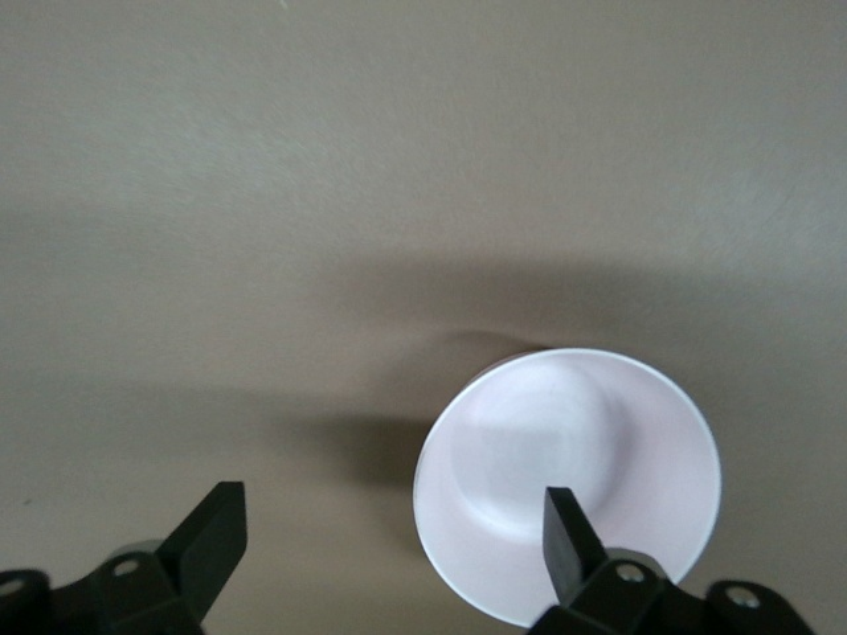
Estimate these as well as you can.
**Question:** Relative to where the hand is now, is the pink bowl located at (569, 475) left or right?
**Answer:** Right.

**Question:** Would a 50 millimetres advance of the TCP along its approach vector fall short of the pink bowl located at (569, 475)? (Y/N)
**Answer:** Y.

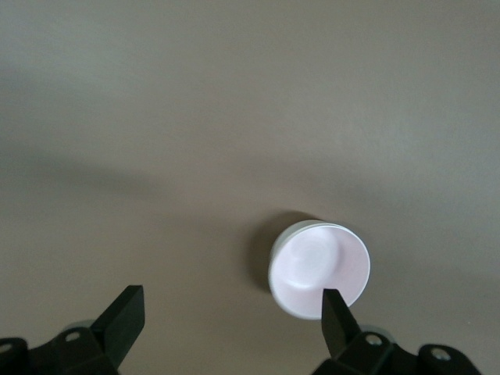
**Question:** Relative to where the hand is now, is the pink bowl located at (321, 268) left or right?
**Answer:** Right.

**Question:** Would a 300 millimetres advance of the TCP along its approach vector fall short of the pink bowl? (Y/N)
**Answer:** N.

